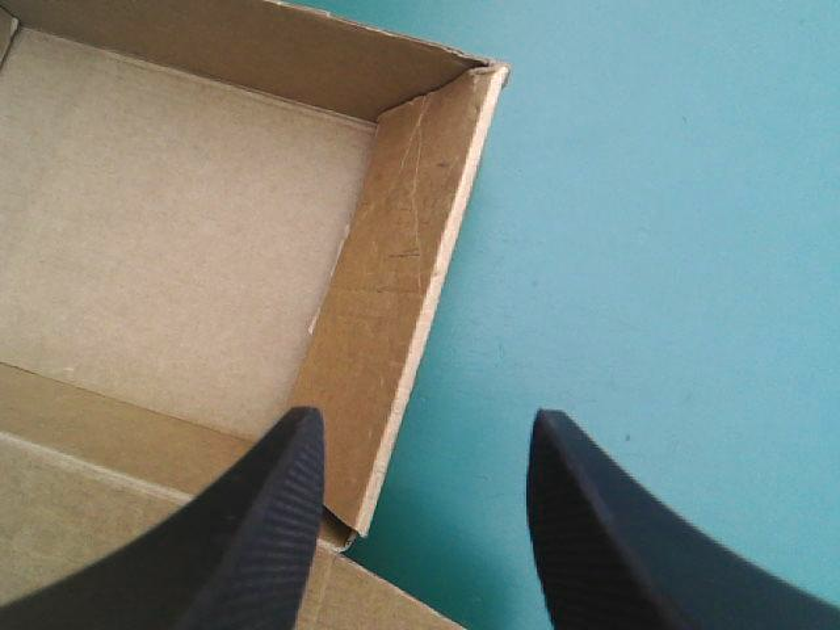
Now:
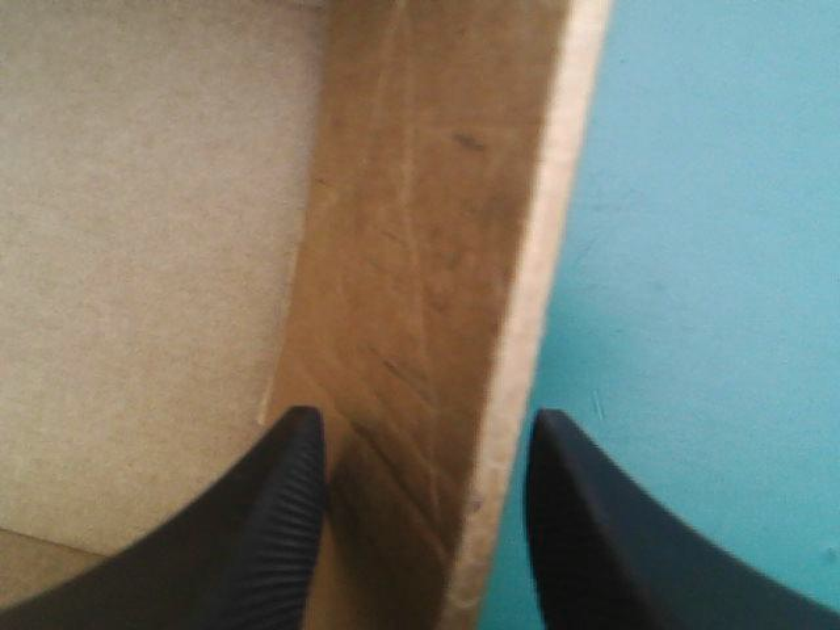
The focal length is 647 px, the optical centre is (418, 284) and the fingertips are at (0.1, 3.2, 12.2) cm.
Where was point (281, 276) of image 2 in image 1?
[333, 264]
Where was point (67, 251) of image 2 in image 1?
[216, 243]
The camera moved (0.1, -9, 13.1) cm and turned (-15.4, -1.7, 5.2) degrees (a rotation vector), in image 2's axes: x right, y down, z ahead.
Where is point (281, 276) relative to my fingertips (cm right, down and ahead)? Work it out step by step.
In image 1: (333, 264)
Lens distortion: small
Without the rotation = (333, 264) rotated by (15.4, 1.7, -5.2) degrees = (340, 92)
Parallax in y = 92 - 276 = -184 px
Pixels from centre = 92 - 284 = -192 px
Depth = (focal length × move down - pixels from centre × move ahead) / parallax = (647 × (-9) - (-192) × 13.1) / (-184) = (-5823 - (-2515.2)) / (-184) = -3307.8 / (-184) = 18.0 cm
Right of the camera = (x - centre x) × depth / focal length = (281 - 418) × 18.0 / 647 = -3.8 cm
Down from the camera = (y - centre y) × depth / focal length = (276 - 284) × 18.0 / 647 = -0.2 cm
From the fingertips = (right, down, depth) - fingertips = (-3.8, -0.2, 18.0) - (0.1, 3.2, 12.2) = (-3.9, -3.4, 5.8) cm
Is that point where the fingertips would close? no
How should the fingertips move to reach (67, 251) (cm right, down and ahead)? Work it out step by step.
In image 1: (216, 243)
Lens distortion: small
Without the rotation = (216, 243) rotated by (15.4, 1.7, -5.2) degrees = (216, 81)
Parallax in y = 81 - 251 = -170 px
Pixels from centre = 81 - 284 = -203 px
Depth = (focal length × move down - pixels from centre × move ahead) / parallax = (647 × (-9) - (-203) × 13.1) / (-170) = (-5823 - (-2659.3)) / (-170) = -3163.7 / (-170) = 18.6 cm
Right of the camera = (x - centre x) × depth / focal length = (67 - 418) × 18.6 / 647 = -10.1 cm
Down from the camera = (y - centre y) × depth / focal length = (251 - 284) × 18.6 / 647 = -0.9 cm
From the fingertips = (right, down, depth) - fingertips = (-10.1, -0.9, 18.6) - (0.1, 3.2, 12.2) = (-10.2, -4.1, 6.4) cm
Is that point where the fingertips would close? no
